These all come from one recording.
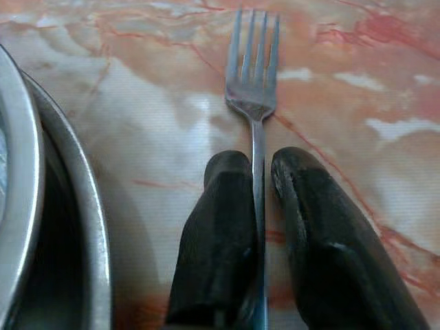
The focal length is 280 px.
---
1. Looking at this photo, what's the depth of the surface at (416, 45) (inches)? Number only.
6.1
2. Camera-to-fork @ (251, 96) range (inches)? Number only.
5.1
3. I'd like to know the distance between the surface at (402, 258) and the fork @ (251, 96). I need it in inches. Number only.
3.5
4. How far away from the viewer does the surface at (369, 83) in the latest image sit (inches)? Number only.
5.5
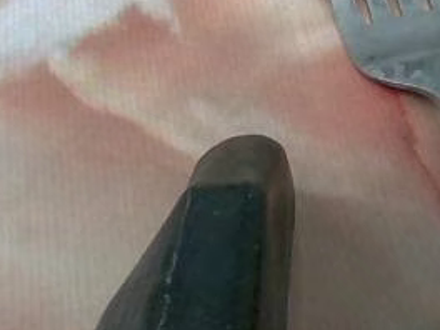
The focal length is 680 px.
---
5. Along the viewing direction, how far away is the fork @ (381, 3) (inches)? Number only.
4.9
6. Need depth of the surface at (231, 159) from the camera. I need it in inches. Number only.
3.9
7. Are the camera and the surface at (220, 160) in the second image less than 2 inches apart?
no
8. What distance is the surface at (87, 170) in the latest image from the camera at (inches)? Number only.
4.7
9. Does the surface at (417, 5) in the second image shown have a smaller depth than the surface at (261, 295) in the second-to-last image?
no
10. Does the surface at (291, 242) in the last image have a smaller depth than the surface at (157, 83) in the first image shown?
yes
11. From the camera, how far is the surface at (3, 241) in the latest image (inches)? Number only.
4.5
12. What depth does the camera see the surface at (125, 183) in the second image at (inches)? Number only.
4.6
